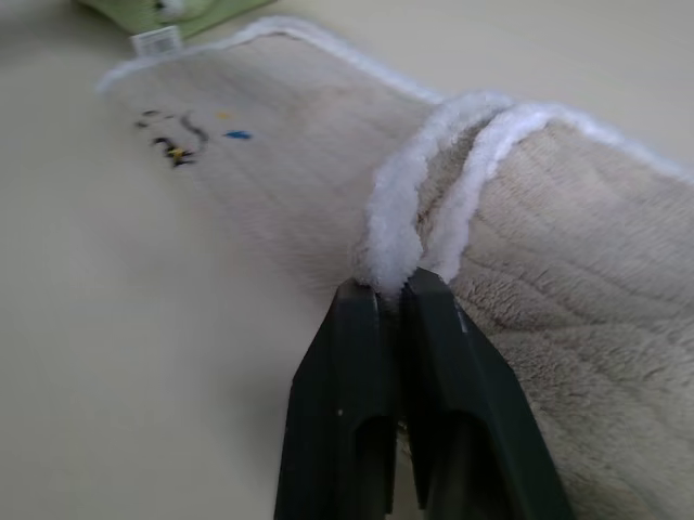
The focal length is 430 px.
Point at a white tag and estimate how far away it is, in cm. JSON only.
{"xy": [163, 42], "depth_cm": 24.6}
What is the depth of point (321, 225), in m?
0.15
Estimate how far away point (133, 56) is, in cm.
23.7
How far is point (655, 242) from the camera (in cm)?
10.7
